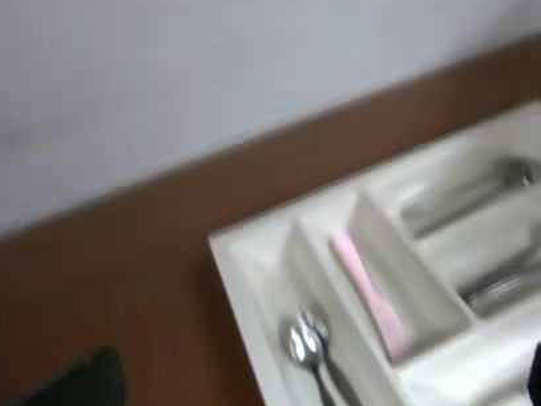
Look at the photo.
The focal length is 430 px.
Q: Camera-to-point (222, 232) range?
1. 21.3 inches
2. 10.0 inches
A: 1
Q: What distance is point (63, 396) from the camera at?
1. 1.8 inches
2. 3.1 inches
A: 2
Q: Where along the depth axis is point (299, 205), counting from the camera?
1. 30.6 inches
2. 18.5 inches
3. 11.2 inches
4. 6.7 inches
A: 2
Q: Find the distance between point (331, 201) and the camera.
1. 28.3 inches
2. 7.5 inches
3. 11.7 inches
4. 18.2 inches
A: 4
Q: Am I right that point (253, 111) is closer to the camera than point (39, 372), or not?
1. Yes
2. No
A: 2
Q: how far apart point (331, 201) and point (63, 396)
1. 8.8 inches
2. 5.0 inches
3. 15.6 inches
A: 3
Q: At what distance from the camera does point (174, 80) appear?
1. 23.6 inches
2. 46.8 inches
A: 1
